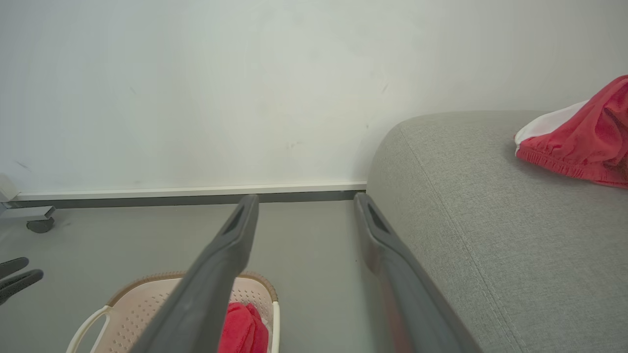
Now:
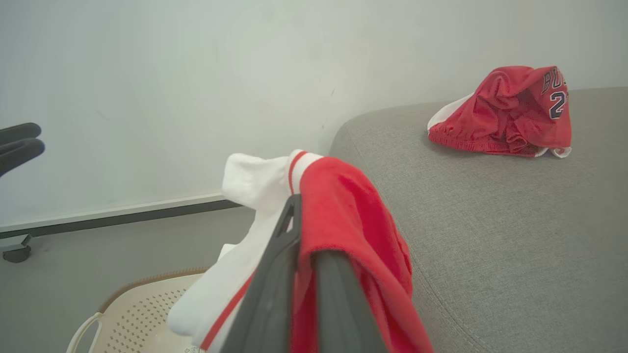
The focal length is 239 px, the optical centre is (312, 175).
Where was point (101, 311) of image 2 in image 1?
[110, 304]
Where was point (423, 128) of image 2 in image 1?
[505, 140]
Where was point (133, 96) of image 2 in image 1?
[168, 74]
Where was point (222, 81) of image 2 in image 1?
[264, 64]
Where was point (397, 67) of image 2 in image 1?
[463, 66]
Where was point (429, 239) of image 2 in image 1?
[527, 293]
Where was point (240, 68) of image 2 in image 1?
[285, 52]
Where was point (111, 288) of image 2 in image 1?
[126, 273]
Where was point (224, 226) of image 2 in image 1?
hidden
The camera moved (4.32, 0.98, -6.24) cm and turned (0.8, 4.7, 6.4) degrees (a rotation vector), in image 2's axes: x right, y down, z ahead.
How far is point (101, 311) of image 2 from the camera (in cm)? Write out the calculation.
Match in image 1: (110, 304)
Lens distortion: too large to triangulate
Depth: about 40.1 cm
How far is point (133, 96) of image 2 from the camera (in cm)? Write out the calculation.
Match in image 1: (168, 74)
Lens distortion: small
Corrected for the turn = (168, 74) rotated by (-0.8, -4.7, -6.4) degrees = (130, 91)
Disparity in y = 91 - 96 = -5 px, too small to triangulate
Depth: about 54.2 cm
